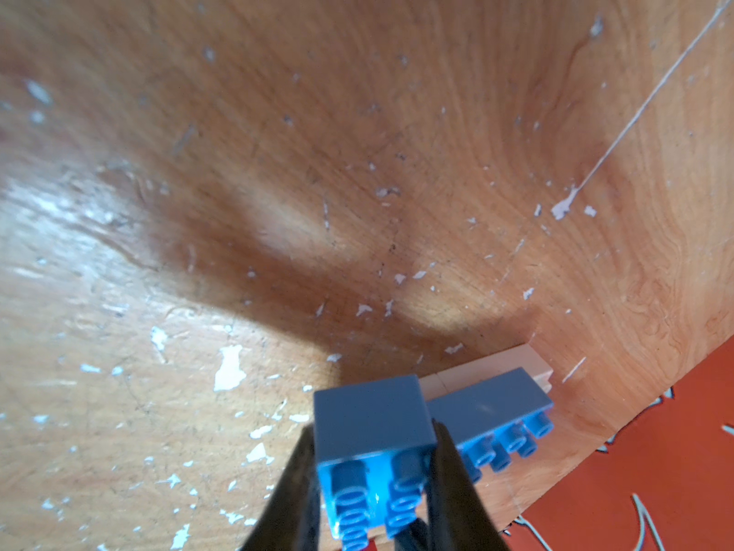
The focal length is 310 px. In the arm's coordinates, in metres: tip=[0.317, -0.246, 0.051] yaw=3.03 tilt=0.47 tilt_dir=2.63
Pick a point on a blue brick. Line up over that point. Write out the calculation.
Blue brick: pixel (375, 433)
Where the gripper would land: (363, 441)
Error right in the picture ≈ 0.000 m
Error up in the picture ≈ 0.014 m
Picture right, in the arm's axes = (cos(yaw), sin(yaw)) = (cos(3.03), sin(3.03)) = (-0.994, 0.111)
Picture up, in the arm's axes = (-sin(yaw), cos(yaw)) = (-0.111, -0.994)
Move = error right × picture right + error up × picture up = 0.000 × (-0.994, 0.111) + 0.014 × (-0.111, -0.994) = (-0.002, -0.014) m
New position = tip + move = (0.317, -0.246) + (-0.002, -0.014) = (0.315, -0.260) m
Distance to move = √((-0.002)² + (-0.014)²) = 0.014 m
Lined up to begin with (within 0.02 m)? 0.014 < 0.02, so yes
